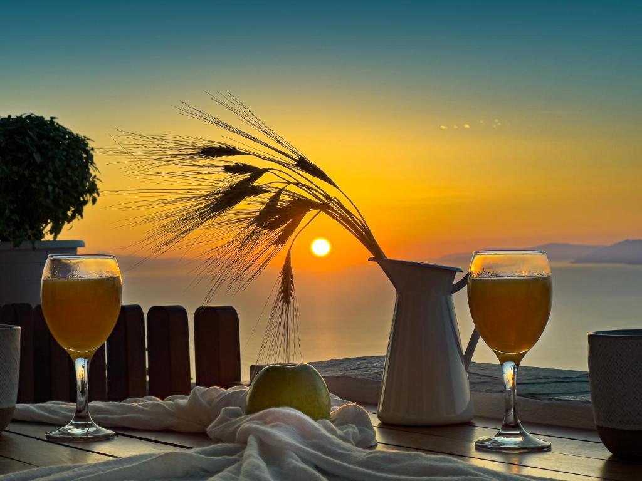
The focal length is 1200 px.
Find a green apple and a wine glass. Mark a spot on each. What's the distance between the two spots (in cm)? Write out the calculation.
Green apple: at (289, 391), depth ≈ 114.0 cm
Wine glass: at (510, 327), depth ≈ 112.1 cm
Offset across the image ≈ 21.6 cm
Depth offset = 114.0 - 112.1 = 1.9 cm
Total distance = √(offset across the image² + depth offset²) = √(21.6² + 1.9²) = 21.7 cm
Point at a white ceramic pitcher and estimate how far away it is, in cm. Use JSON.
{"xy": [426, 349], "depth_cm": 122.4}
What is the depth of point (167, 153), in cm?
135.5
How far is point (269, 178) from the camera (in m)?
1.266
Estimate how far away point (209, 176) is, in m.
1.289
